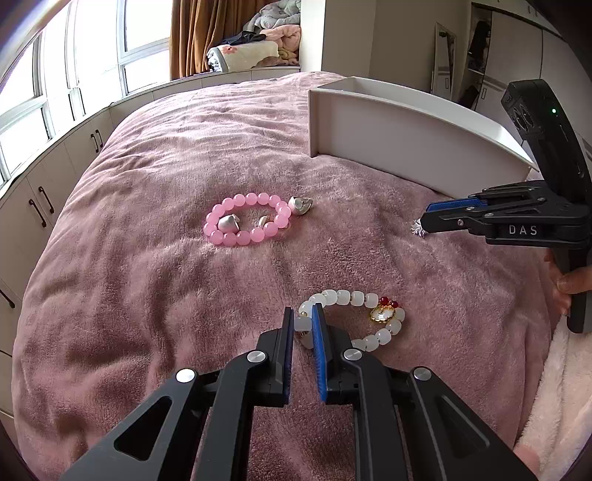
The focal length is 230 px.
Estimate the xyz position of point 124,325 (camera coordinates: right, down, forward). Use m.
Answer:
(-0.122, 0.049, 0.121)

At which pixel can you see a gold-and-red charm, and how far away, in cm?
[382,314], 14.1 cm

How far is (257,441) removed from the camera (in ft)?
0.294

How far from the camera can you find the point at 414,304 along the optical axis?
0.148m

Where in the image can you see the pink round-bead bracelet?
(245, 218)

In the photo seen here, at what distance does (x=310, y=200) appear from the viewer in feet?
0.695

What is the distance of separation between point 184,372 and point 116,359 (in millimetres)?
96

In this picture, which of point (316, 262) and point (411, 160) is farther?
point (411, 160)

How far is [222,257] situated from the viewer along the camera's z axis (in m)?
0.169

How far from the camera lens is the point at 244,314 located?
0.465ft

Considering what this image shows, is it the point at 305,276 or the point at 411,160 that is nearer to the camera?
the point at 305,276

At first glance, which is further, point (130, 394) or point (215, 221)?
point (215, 221)

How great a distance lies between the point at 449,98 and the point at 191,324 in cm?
291.5

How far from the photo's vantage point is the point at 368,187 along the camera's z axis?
9.22 inches

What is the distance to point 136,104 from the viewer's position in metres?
1.002

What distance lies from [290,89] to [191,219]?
55.6cm

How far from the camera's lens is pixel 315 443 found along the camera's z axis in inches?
3.50

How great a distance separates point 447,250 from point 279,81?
745 millimetres

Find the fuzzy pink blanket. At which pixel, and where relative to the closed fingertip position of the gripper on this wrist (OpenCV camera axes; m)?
(148, 296), offset (-0.108, -0.005, 0.006)

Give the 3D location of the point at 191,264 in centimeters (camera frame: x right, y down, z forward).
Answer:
(-8.2, 0.7, 16.0)
